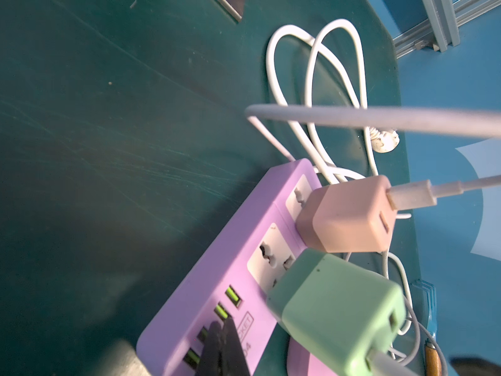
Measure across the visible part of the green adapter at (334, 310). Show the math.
Physical span ≈ 4.4 cm
Endpoints: (309, 351), (361, 268)
Span in pixels = √((361 − 309)² + (351 − 268)²) = 98 px
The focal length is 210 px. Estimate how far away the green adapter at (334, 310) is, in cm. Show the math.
Depth = focal length × physical span / span in pixels = 210 × 4.4 / 98 = 9.4 cm
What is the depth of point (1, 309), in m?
0.077
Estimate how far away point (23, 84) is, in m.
0.085
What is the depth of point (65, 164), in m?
0.091
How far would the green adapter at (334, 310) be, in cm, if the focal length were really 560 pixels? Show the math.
Depth = focal length × physical span / span in pixels = 560 × 4.4 / 98 = 25.1 cm
